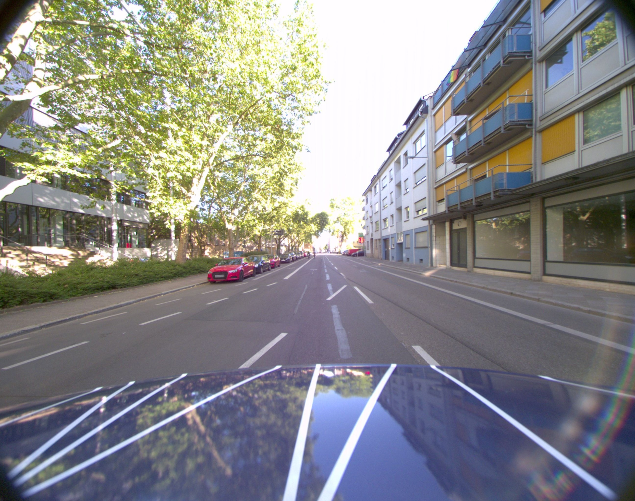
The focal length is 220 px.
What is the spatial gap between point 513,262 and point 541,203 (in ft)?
9.21

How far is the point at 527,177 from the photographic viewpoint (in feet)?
29.6

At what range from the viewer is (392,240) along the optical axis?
2789cm

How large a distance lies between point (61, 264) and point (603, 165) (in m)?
24.3

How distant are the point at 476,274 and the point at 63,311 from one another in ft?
58.1

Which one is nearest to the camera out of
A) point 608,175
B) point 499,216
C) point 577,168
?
point 608,175

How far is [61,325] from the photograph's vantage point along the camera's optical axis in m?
5.69

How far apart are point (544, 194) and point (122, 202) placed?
113 feet

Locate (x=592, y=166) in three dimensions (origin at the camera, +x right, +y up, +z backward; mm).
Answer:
(8848, 2778, -7209)

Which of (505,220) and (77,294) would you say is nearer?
(77,294)

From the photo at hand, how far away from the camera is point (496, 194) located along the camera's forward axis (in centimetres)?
927

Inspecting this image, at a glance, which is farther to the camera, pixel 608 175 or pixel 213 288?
pixel 213 288

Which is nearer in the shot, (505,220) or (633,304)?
(633,304)

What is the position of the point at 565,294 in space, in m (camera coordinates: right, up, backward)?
(7.99, -1.34, -7.21)

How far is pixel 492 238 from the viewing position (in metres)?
12.8

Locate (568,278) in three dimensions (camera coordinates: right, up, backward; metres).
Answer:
(8.91, -0.93, -7.96)

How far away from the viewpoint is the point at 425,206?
18.7 m

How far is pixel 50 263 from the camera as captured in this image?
12.7 metres

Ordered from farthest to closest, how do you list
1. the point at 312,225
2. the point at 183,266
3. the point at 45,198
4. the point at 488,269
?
the point at 312,225, the point at 45,198, the point at 183,266, the point at 488,269

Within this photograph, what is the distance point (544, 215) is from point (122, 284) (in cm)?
1780

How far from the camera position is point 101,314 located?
6.72 meters

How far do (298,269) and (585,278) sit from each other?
1677cm

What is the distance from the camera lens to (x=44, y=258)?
42.6 feet
